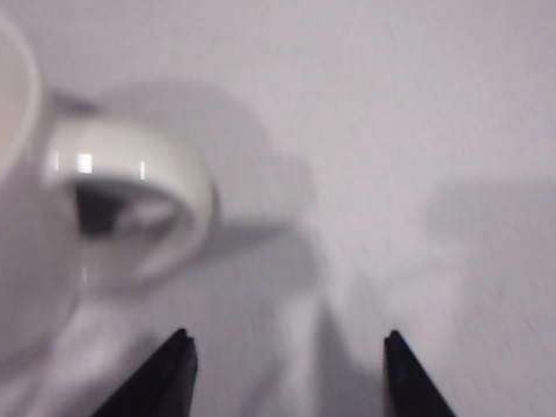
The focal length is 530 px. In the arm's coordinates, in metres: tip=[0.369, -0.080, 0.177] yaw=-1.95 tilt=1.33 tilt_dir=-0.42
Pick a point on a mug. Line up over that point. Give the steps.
Mug: pixel (34, 218)
Going straight down, the gripper lands: below the image
Gap right in the image: about -0.058 m
Gap up in the image: about 0.027 m
Image right, in the arm's axes = (cos(yaw), sin(yaw)) = (cos(-1.95), sin(-1.95)) = (-0.370, -0.929)
Image up, in the arm's axes = (-sin(yaw), cos(yaw)) = (0.929, -0.370)
Move = gap right * image right + gap up * image up = -0.058 * (-0.370, -0.929) + 0.027 * (0.929, -0.370) = (0.047, 0.044) m
Goal = tip + move = (0.369, -0.080) + (0.047, 0.044) = (0.416, -0.036) m
Length of the move = sqrt(0.047^2 + 0.044^2) = 0.064 m
Lined up already (within 0.02 m)? 0.064 >= 0.02, so no
